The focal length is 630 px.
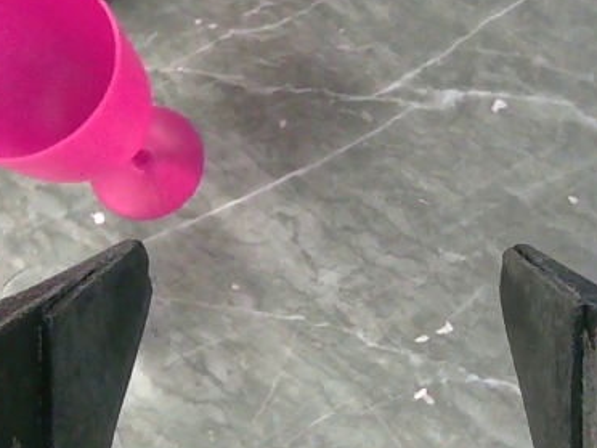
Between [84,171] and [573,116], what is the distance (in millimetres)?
297

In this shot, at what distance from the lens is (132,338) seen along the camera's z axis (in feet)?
0.464

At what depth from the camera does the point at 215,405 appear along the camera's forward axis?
388 mm

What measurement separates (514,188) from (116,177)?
0.252m

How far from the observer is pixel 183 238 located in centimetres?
40.3

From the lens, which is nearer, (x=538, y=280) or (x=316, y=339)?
(x=538, y=280)

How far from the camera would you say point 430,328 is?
1.256 feet

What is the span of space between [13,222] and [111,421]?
12.64 inches

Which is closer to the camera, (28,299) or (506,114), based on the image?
(28,299)

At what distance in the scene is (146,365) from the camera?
1.294 ft

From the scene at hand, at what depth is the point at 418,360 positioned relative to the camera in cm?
38.1

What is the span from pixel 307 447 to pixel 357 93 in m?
0.219

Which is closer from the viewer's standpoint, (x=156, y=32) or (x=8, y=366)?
(x=8, y=366)

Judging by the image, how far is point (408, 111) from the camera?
0.403 meters

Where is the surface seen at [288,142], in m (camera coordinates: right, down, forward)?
(-0.006, -0.053, 0.407)

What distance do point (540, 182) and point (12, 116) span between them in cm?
30.2

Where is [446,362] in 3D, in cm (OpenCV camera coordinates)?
(8.9, 8.2, 37.9)

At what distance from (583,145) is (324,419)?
0.771 feet

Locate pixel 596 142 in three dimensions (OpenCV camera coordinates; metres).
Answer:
(0.192, -0.052, 0.389)

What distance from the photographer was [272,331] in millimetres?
391

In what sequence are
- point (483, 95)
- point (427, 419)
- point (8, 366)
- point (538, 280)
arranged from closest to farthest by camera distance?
point (8, 366)
point (538, 280)
point (427, 419)
point (483, 95)

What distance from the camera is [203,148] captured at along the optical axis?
1.347 ft

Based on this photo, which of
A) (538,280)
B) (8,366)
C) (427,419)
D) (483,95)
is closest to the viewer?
(8,366)
